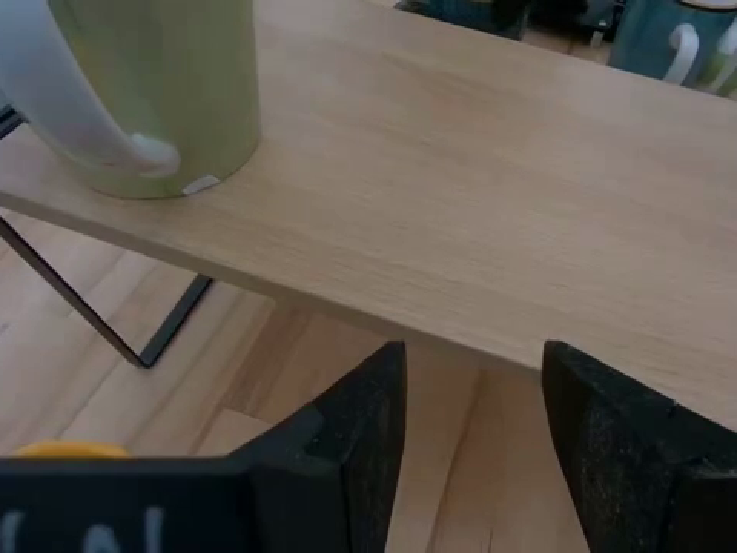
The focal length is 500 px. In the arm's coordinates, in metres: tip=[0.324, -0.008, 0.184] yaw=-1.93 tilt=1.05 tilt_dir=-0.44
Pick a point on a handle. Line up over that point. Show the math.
Handle: pixel (11, 29)
Spot straight below the gripper: (448, 452)
Error right in the image: about -0.099 m
Error up in the image: about 0.042 m
Image right, in the arm's axes = (cos(yaw), sin(yaw)) = (cos(-1.93), sin(-1.93)) = (-0.352, -0.936)
Image up, in the arm's axes = (-sin(yaw), cos(yaw)) = (0.936, -0.352)
Move = error right * image right + error up * image up = -0.099 * (-0.352, -0.936) + 0.042 * (0.936, -0.352) = (0.074, 0.078) m
New position = tip + move = (0.324, -0.008) + (0.074, 0.078) = (0.398, 0.070) m
Length of the move = sqrt(0.074^2 + 0.078^2) = 0.108 m
Lined up before moving (within 0.02 m)? 0.108 >= 0.02, so no
